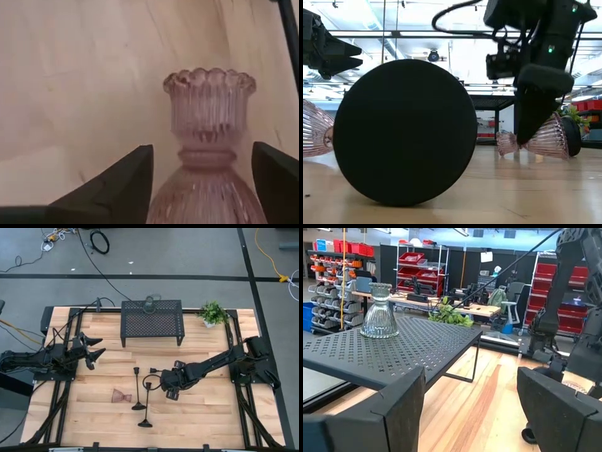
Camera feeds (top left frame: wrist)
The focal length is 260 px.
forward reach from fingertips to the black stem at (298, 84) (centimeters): 2.8
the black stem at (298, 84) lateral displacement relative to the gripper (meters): right by 0.048
